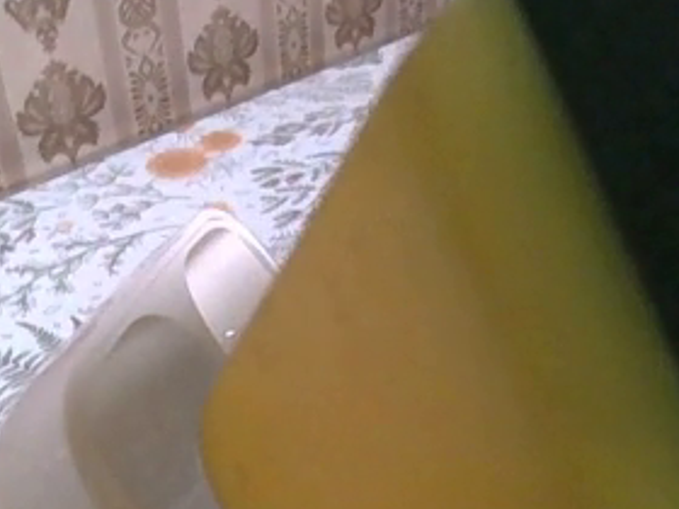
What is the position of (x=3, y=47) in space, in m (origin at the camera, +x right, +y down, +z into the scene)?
(-0.215, -0.132, 0.620)

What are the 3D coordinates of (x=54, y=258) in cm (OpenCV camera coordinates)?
(-16.7, 0.3, 56.2)

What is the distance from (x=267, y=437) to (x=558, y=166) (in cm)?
2.4

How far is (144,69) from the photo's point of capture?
0.703 metres

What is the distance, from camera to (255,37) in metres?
0.764

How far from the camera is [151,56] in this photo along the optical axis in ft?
2.305

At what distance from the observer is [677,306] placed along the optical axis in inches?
1.23

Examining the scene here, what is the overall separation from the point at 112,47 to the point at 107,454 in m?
0.655

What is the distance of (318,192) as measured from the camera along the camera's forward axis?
24.41 inches

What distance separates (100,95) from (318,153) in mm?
163

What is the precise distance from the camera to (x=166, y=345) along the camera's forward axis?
0.074m

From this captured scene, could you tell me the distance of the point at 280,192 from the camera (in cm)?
62.1

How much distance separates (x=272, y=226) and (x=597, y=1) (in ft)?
1.833

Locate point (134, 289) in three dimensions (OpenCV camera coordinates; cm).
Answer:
(-1.6, 0.3, 7.6)

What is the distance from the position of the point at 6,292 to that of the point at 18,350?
55 mm

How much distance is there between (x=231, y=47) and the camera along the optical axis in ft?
2.462

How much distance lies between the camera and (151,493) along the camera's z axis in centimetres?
5.9
